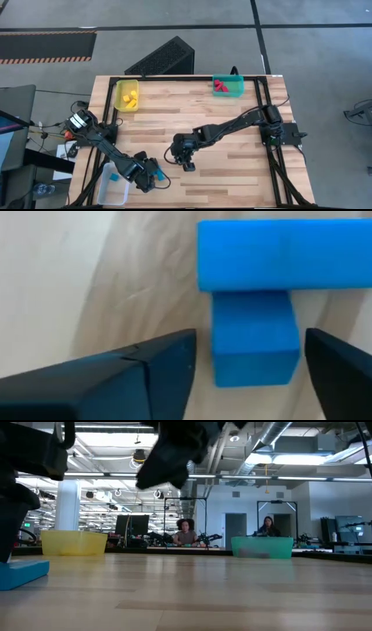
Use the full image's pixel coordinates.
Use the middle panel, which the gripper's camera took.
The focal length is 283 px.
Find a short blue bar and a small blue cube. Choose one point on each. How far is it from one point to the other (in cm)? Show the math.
Short blue bar: at (303, 254), depth ≈ 9.9 cm
Small blue cube: at (254, 336), depth ≈ 9.8 cm
Difference in the image plane ≈ 3.4 cm
Depth difference = 9.9 - 9.8 = 0.1 cm
Straight-line distance = sqrt(difference in the image plane^2 + depth difference^2) = sqrt(3.4^2 + 0.1^2) = 3.4 cm
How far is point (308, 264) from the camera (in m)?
0.099
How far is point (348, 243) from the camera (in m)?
0.099
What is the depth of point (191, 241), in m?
0.112
